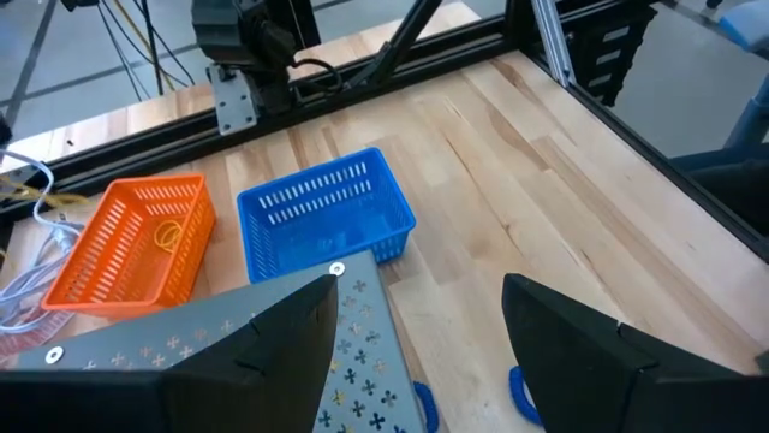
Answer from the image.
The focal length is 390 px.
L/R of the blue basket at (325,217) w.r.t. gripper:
left
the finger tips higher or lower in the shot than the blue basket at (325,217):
lower
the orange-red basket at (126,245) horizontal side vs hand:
left
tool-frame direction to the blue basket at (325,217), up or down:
down
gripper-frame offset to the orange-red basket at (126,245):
11.9 inches to the left, then 4.6 inches down, then 11.7 inches forward
